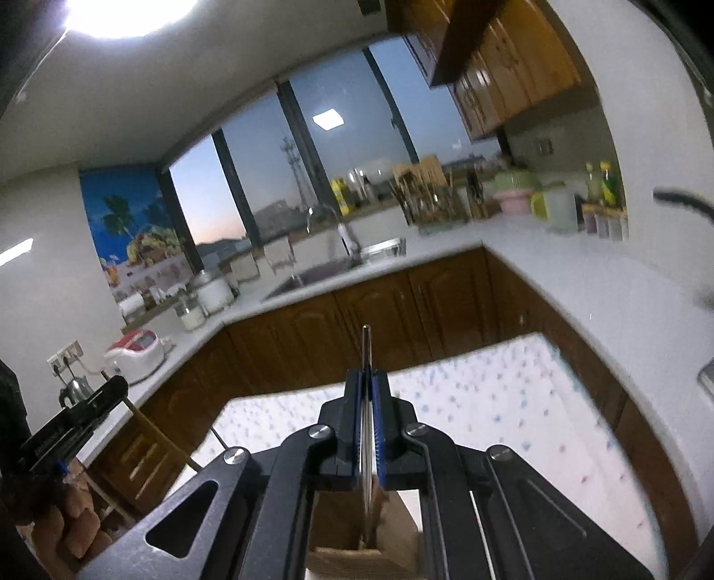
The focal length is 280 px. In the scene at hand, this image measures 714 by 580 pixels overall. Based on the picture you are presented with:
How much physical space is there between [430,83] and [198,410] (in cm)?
221.2

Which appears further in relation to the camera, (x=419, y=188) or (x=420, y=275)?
(x=419, y=188)

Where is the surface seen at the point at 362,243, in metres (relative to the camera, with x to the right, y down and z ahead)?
(-0.008, -0.393, 1.689)

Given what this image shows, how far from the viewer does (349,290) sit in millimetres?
1262

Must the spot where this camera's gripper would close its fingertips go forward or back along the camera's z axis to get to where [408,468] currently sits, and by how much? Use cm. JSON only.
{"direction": "back", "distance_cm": 6.9}

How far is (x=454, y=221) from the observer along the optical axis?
4.698ft

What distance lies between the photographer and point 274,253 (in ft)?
5.94

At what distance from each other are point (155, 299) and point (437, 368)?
1.90m

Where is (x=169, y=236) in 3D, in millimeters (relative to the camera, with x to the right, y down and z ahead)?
(-1646, -596, 1859)

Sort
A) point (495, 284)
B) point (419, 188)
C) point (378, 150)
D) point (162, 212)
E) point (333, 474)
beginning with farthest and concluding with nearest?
point (162, 212) > point (378, 150) > point (419, 188) > point (495, 284) > point (333, 474)

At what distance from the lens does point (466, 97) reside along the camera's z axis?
110.3 cm

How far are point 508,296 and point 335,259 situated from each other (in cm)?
114.6

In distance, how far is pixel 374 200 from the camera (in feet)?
5.37

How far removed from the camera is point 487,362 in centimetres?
47.6

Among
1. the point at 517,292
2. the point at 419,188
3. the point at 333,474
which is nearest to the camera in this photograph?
the point at 333,474

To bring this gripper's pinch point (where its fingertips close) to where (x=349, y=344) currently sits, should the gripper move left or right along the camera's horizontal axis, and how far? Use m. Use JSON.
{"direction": "left", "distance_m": 0.072}

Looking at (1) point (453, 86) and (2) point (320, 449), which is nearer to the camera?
(2) point (320, 449)

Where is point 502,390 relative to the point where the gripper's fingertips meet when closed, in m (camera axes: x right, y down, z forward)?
(0.228, 0.102, 0.269)

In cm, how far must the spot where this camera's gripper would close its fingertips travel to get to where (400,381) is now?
42.1

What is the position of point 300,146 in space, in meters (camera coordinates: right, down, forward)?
(-0.443, -1.137, 1.678)

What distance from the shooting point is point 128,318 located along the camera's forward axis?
4.121 feet

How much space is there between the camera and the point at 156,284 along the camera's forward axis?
165.6 centimetres

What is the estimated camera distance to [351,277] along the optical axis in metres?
1.23

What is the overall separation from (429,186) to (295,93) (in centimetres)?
127.2

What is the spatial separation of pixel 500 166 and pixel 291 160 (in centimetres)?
142.8

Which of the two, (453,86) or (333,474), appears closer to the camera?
(333,474)

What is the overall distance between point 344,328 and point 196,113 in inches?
75.71
